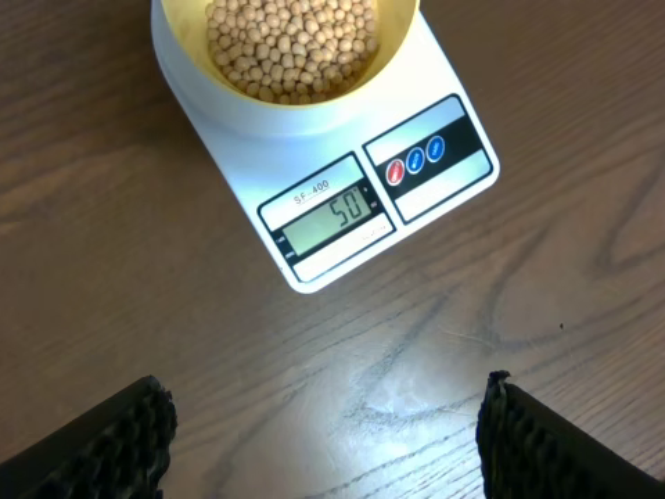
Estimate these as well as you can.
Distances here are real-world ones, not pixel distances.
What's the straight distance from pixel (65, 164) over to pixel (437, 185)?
Best guess: 22.9 cm.
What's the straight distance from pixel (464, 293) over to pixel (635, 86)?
Best guess: 18.4 cm.
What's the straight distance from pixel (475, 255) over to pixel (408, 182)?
Best guess: 7.0 cm.
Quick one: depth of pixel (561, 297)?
Around 30.2 cm.
